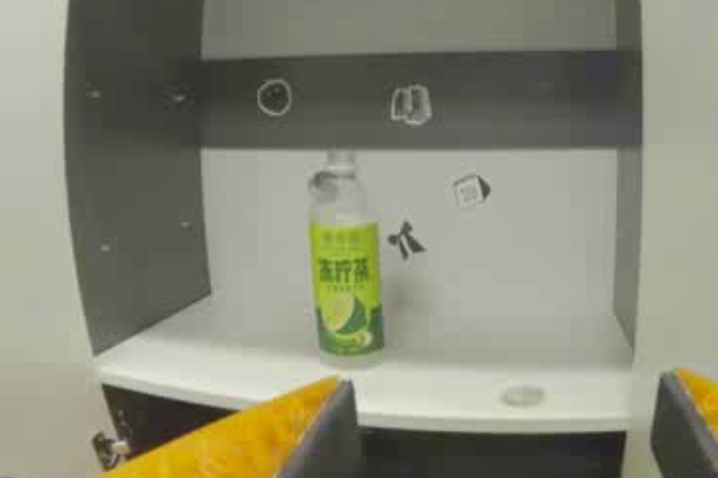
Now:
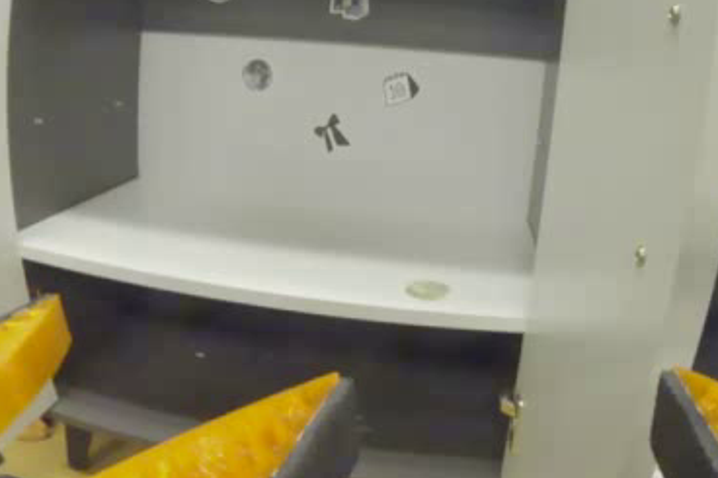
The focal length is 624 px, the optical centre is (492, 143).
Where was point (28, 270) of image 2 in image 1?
[108, 394]
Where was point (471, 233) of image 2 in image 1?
[561, 334]
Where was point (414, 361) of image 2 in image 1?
[514, 468]
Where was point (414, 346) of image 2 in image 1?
[513, 454]
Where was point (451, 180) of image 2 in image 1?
[536, 277]
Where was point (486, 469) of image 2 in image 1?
out of view
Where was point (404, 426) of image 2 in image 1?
out of view
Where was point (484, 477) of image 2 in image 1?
out of view
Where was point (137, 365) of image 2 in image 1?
out of view
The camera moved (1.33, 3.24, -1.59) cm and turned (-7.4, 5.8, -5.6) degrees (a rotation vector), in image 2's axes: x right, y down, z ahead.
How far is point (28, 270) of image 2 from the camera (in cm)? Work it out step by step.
In image 1: (108, 394)
Lens distortion: too large to triangulate
Estimated depth ≈ 46.4 cm
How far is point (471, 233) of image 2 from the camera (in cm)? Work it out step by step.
In image 1: (561, 334)
Lens distortion: too large to triangulate
Estimated depth ≈ 67.6 cm
